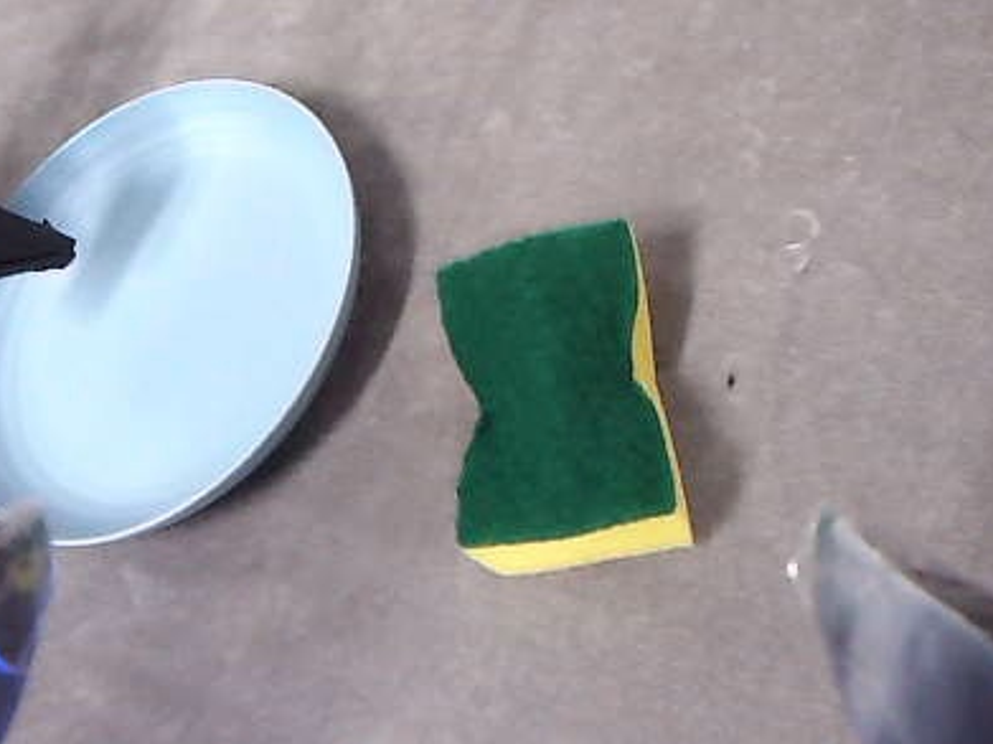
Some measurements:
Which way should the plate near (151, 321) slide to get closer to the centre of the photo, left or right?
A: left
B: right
B
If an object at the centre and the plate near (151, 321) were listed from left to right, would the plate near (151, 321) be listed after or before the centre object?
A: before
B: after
A
